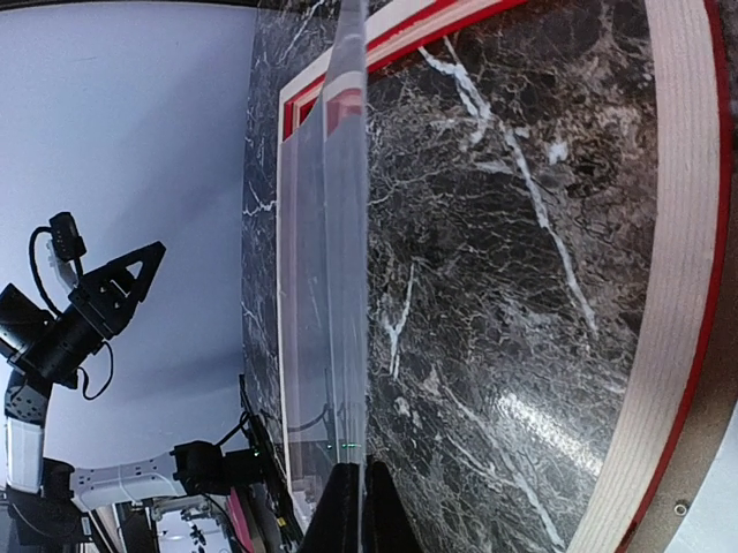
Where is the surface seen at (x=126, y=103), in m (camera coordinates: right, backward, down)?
(-0.376, -0.522, -0.283)

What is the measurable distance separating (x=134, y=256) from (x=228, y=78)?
39.3cm

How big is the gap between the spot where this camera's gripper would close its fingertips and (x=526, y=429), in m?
0.078

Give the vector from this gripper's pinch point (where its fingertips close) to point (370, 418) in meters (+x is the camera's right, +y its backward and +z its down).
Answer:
(0.008, -0.162, 0.043)

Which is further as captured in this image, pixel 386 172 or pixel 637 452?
pixel 386 172

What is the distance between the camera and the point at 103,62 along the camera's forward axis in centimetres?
48.0

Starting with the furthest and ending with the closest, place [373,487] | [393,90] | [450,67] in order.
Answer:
[393,90] > [450,67] > [373,487]

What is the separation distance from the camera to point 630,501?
0.090 meters

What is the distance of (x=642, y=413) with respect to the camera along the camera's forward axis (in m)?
0.091

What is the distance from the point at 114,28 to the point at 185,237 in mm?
389

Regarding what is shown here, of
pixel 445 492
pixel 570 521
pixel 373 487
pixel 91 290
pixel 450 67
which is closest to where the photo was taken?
pixel 373 487

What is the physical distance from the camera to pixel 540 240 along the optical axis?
0.129 m

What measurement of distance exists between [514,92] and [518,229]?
5.3cm

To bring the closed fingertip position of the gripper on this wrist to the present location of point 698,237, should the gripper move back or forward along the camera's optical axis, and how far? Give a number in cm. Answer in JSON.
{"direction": "back", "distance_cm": 1.7}

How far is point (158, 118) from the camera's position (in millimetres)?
554

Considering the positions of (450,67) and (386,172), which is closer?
(450,67)

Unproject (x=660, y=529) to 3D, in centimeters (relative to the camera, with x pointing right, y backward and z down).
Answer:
(9.2, -7.9, 7.7)

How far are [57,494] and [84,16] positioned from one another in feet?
2.510

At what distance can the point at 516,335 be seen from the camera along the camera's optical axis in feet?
0.466

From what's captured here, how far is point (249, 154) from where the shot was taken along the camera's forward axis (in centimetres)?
55.4

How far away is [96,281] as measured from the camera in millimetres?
322

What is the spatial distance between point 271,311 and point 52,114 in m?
0.493

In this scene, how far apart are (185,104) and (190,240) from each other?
0.767 feet

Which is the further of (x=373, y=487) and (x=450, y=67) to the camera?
(x=450, y=67)

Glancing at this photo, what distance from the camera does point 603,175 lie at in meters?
0.103

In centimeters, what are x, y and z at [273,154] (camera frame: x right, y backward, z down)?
(-9.6, -42.9, -14.0)

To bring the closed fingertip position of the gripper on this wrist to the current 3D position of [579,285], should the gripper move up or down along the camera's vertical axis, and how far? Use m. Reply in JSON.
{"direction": "up", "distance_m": 0.050}
